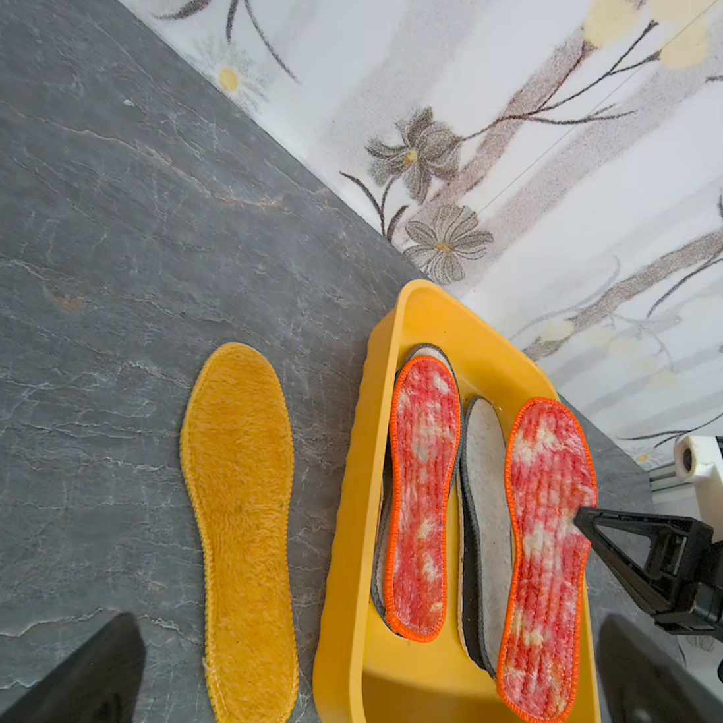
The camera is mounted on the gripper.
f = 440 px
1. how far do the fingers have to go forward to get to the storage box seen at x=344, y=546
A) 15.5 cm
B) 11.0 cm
A
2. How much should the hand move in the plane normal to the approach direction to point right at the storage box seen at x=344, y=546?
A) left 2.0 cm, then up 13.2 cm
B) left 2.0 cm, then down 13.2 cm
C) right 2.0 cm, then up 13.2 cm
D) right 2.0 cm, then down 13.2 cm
B
